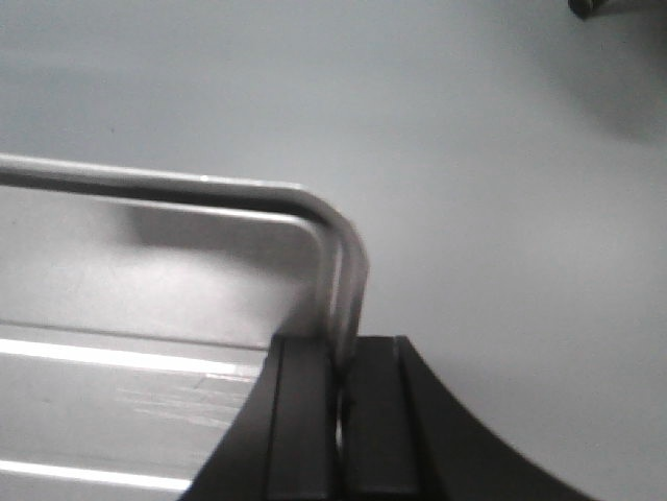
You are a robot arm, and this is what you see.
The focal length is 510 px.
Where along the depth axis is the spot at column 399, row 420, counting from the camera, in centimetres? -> 8.7cm
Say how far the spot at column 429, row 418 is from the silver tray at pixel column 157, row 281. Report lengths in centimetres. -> 7.1cm
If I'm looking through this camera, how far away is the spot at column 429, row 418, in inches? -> 3.2in
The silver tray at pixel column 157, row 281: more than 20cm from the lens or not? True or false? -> False
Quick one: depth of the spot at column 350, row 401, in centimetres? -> 9.3cm
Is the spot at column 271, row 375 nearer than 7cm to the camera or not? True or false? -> False
